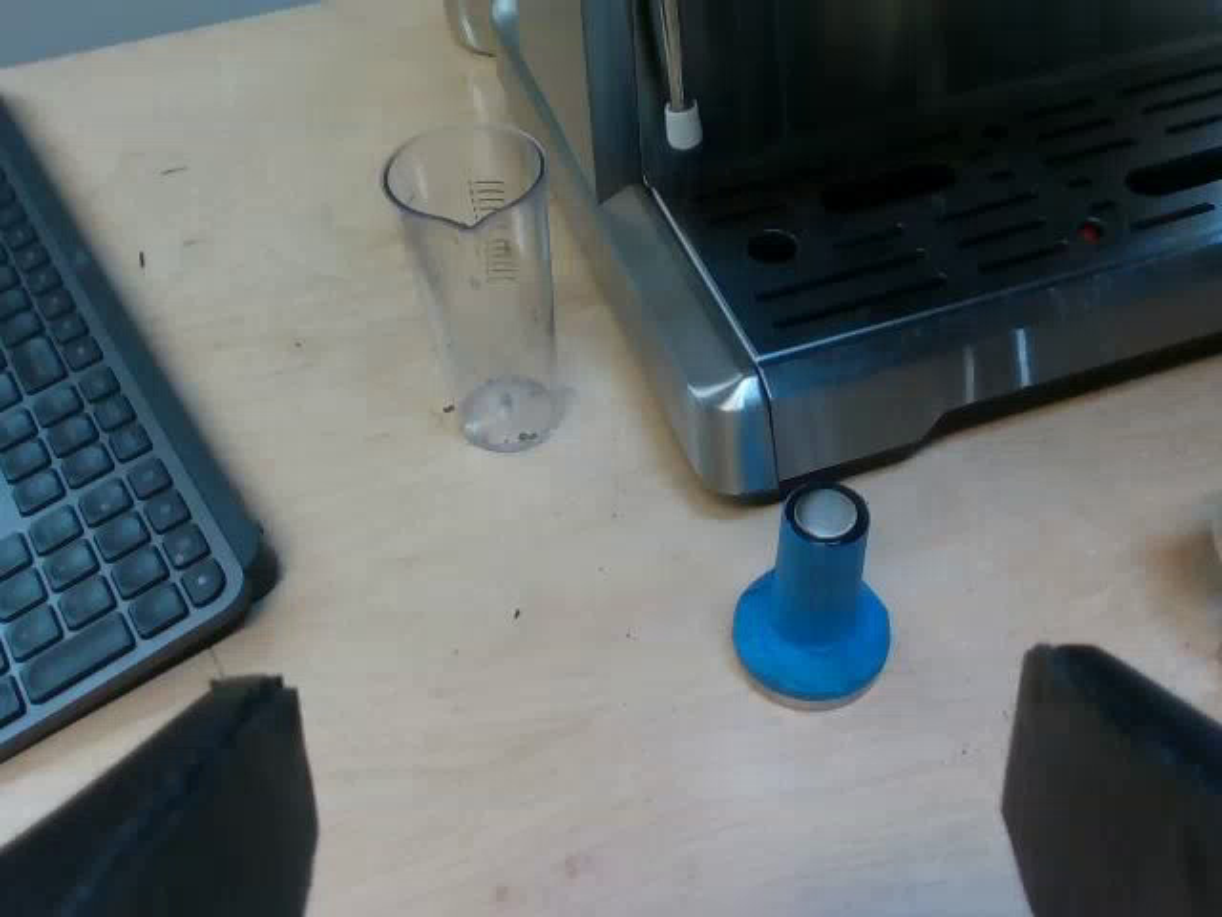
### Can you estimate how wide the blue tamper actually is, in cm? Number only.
4.2

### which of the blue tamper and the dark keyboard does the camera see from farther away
dark keyboard

